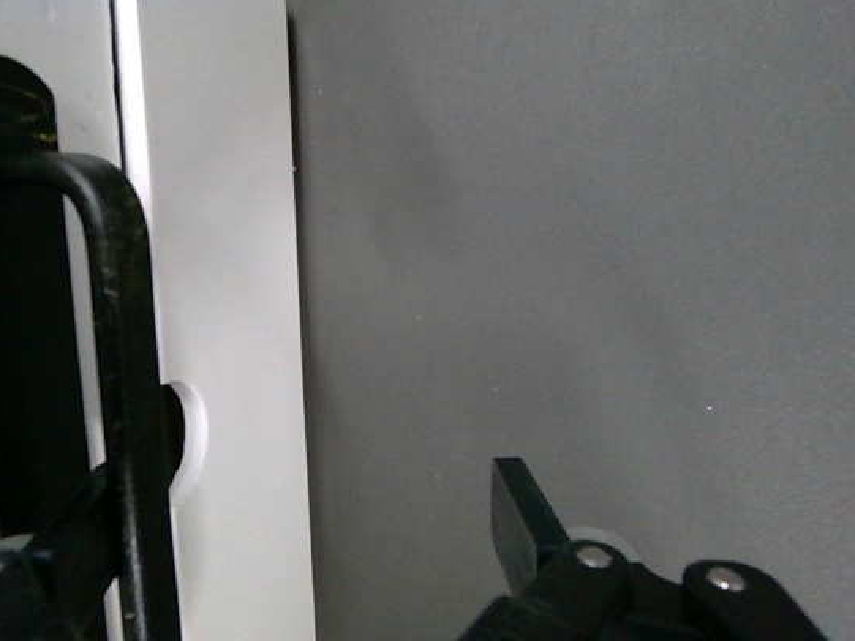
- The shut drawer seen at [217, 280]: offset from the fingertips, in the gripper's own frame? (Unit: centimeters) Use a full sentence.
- Go 3.7 cm to the left, 5.4 cm up and 5.1 cm forward.
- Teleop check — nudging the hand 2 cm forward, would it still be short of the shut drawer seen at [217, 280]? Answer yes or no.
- Yes
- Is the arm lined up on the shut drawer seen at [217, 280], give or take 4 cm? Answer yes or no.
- No
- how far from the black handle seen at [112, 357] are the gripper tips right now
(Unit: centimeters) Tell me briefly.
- 7.0 cm, roughly.
